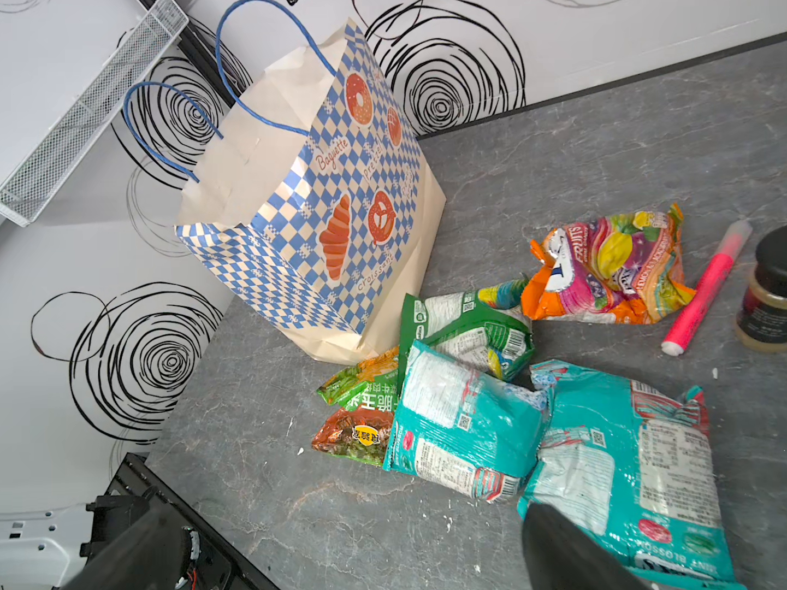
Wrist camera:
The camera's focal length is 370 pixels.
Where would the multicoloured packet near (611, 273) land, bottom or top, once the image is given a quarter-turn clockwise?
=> bottom
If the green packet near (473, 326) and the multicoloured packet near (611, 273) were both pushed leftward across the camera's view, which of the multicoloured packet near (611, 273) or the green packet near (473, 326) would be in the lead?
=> the green packet
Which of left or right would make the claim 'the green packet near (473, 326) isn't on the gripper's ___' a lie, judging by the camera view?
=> right
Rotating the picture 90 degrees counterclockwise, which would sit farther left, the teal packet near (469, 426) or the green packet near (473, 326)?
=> the green packet
